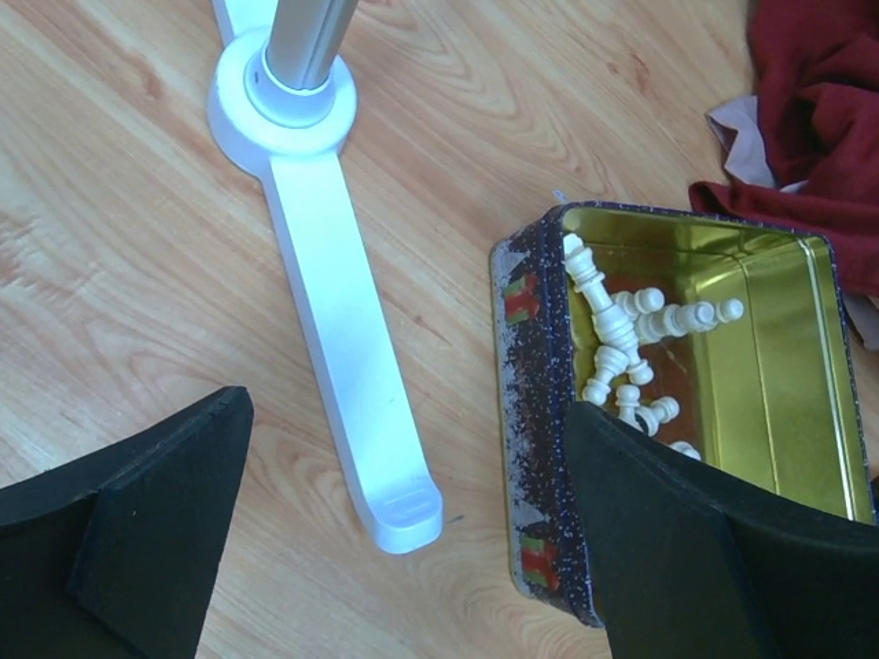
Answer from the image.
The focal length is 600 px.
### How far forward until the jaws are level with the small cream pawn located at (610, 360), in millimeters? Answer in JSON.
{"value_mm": 93}

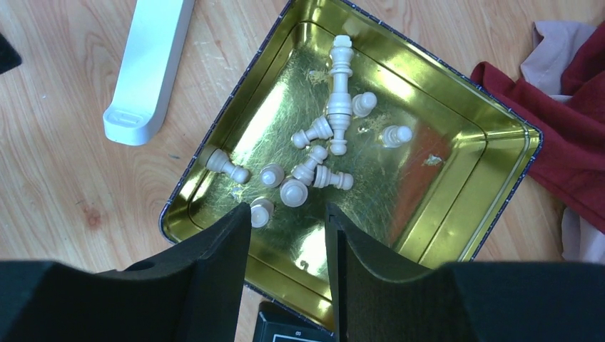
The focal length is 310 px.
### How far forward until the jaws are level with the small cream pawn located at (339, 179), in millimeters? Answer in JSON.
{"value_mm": 52}

